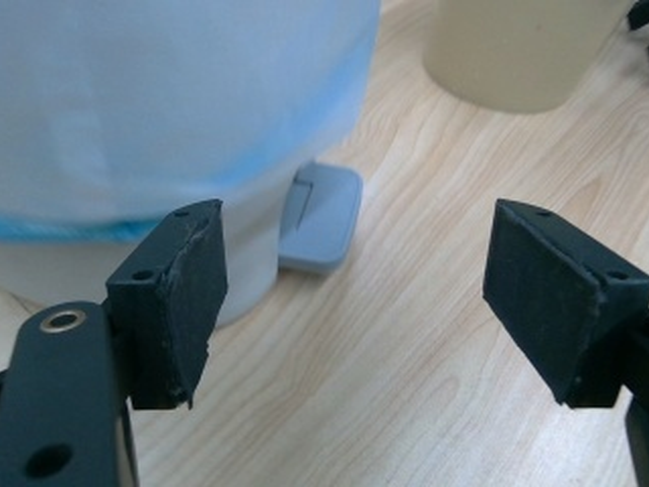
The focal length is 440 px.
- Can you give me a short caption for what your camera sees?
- Dark gripper jaws hover open above a light wood-grain surface near a draped white container and a beige one.
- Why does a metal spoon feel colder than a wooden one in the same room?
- Metal conducts heat away from your hand faster than wood does.
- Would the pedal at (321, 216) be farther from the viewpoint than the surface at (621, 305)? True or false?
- True
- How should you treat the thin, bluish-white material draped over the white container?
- Gently, so it doesn't tear or snag.
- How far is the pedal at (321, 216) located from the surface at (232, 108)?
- Roughly 0.12 meters.
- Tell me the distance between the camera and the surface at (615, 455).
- The depth is 0.20 meters.
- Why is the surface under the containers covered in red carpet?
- It isn't carpeted; the surface is pale with a wood-grain pattern.
